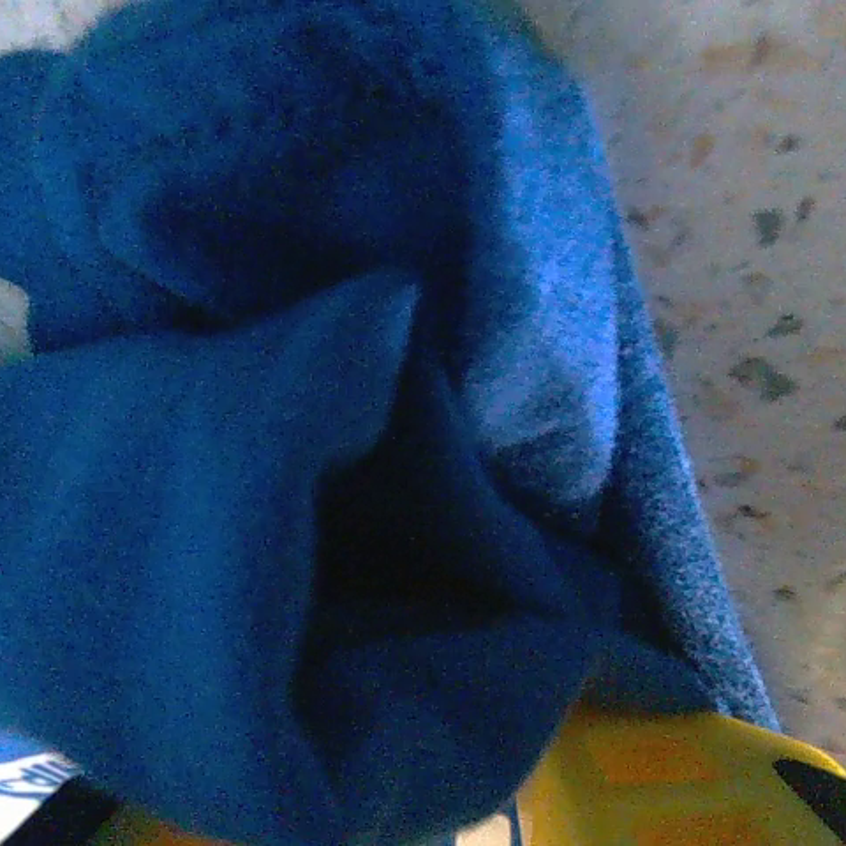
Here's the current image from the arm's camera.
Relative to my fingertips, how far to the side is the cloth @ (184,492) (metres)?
0.023m to the left.

